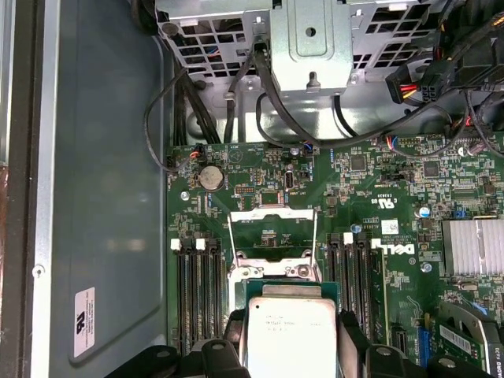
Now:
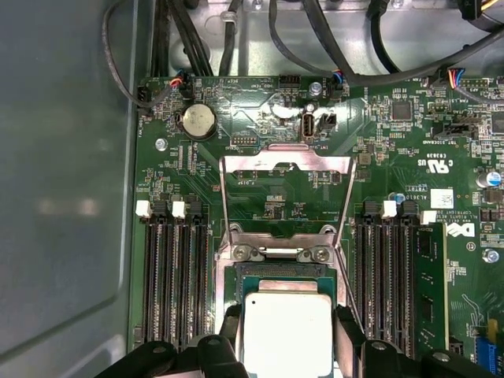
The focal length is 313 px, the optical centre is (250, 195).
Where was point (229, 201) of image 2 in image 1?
[235, 235]
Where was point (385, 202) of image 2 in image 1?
[344, 234]
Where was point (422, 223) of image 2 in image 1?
[372, 247]
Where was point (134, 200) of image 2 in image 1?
[167, 236]
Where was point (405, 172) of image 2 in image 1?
[363, 209]
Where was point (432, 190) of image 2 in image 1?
[382, 221]
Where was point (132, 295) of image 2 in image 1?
[169, 306]
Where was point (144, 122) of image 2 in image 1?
[171, 179]
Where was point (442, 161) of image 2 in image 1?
[389, 199]
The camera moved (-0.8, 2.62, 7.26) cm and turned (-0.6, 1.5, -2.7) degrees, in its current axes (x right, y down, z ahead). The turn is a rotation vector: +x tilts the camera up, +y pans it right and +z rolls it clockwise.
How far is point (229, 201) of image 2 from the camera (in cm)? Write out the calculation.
Same point in image 1: (235, 235)
Lens distortion: small
Corrected for the turn = (235, 235) rotated by (0.6, -1.5, 2.7) degrees = (225, 231)
Parallax in y = 231 − 201 = 30 px
Pixels from centre = 231 − 195 = 36 px
Depth = (focal length × move down − pixels from centre × move ahead) ÷ parallax = (313 × 2.62 − 36 × 7.26) ÷ 30 = (820.06 − 261.36) ÷ 30 = 558.7 ÷ 30 = 18.6 cm
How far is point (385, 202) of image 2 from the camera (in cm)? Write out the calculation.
Same point in image 1: (344, 234)
Lens distortion: small
Corrected for the turn = (344, 234) rotated by (0.6, -1.5, 2.7) degrees = (333, 235)
Parallax in x = 333 − 385 = -52 px
Pixels from centre = 333 − 250 = 83 px
Depth = (focal length × move right − pixels from centre × move ahead) ÷ parallax = (313 × (-0.8) − 83 × 7.26) ÷ (-52) = (-250.4 − 602.58) ÷ (-52) = -852.98 ÷ (-52) = 16.4 cm
